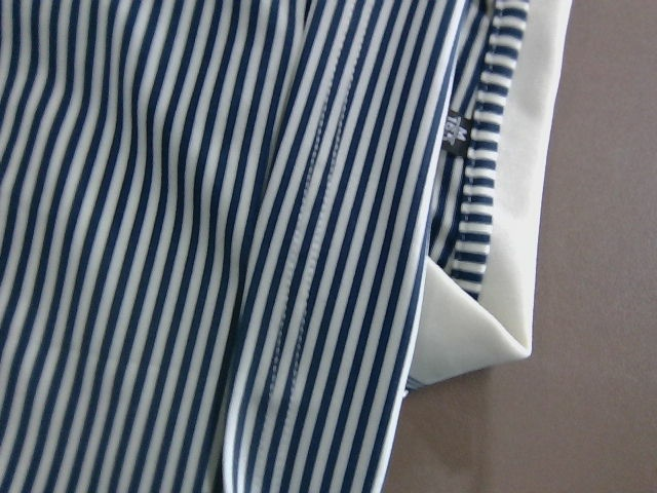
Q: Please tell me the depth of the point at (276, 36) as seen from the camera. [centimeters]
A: Around 15.9 centimeters.
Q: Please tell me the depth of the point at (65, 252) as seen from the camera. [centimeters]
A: Around 14.8 centimeters.
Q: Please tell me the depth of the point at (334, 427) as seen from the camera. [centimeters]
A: Around 15.2 centimeters.
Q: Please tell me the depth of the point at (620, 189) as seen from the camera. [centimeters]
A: Around 18.0 centimeters.
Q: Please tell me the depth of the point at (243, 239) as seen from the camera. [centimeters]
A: Around 15.3 centimeters.
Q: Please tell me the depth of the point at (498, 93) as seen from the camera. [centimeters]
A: Around 16.9 centimeters.
